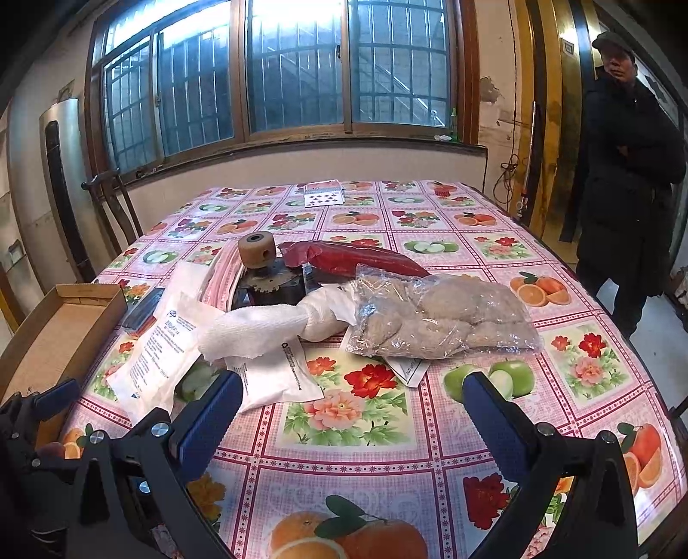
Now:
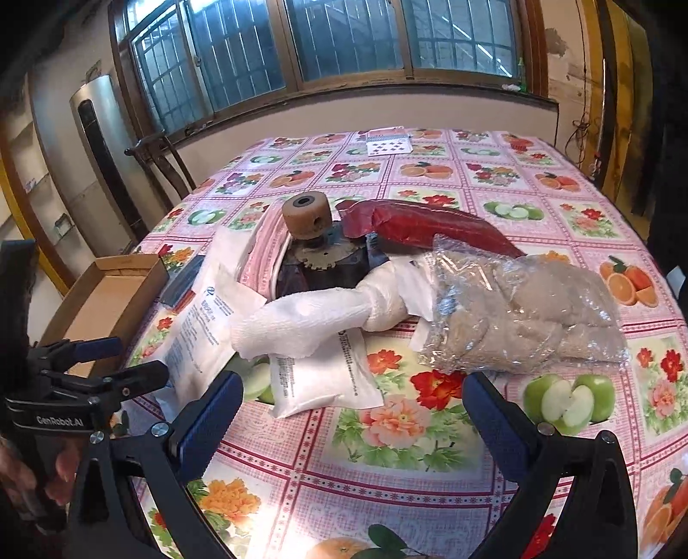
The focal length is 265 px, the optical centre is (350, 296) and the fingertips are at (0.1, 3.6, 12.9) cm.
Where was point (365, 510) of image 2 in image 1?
[320, 484]
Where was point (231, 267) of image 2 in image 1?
[192, 293]
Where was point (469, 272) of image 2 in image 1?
[385, 289]
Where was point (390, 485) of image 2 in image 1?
[338, 460]
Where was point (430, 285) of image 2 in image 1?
[354, 302]
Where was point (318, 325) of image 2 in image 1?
[268, 327]
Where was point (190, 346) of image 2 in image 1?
[156, 358]
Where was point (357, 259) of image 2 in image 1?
[295, 283]
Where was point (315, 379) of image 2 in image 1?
[265, 381]
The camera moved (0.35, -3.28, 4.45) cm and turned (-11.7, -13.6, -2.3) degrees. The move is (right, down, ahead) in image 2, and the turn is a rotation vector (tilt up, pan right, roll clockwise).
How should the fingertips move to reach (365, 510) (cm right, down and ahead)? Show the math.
Same point in image 1: (320, 484)
Lens distortion: too large to triangulate
Depth by eye ≈ 11.3 cm
Right of the camera ≈ 0.8 cm
Down from the camera ≈ 12.1 cm
From the fingertips = (right, down, depth) − fingertips = (0.8, 12.1, 11.3) − (0.1, 3.6, 12.9) = (0.7, 8.5, -1.6) cm
Between the fingers? no
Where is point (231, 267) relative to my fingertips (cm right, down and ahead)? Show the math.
Same point in image 1: (192, 293)
Lens distortion: too large to triangulate
Depth by eye ≈ 20.9 cm
Right of the camera ≈ -10.2 cm
Down from the camera ≈ -2.4 cm
From the fingertips = (right, down, depth) − fingertips = (-10.2, -2.4, 20.9) − (0.1, 3.6, 12.9) = (-10.3, -6.0, 8.0) cm
Between the fingers? no
